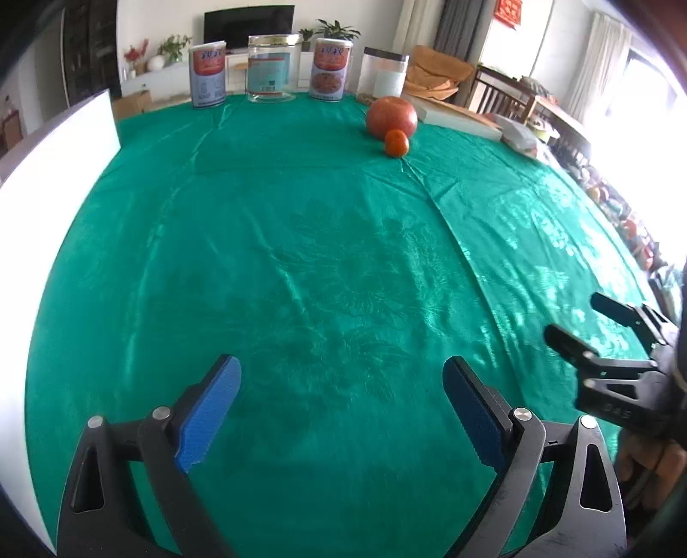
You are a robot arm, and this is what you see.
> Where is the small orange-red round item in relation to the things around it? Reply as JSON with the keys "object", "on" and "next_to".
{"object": "small orange-red round item", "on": "green tablecloth", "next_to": "large red fruit"}
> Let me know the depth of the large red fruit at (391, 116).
26.9 centimeters.
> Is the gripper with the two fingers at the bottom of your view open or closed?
The gripper is open.
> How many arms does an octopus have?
An octopus has eight arms.
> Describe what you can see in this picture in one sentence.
A gripper with two dark fingers reaches over a table with a shiny green cloth, where a few cans and jars and two round fruits sit at the far side, with another gripper at the right and a living space behind.
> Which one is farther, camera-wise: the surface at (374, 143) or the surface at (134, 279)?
The surface at (374, 143).
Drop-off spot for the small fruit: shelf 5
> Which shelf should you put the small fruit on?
Shelf 5
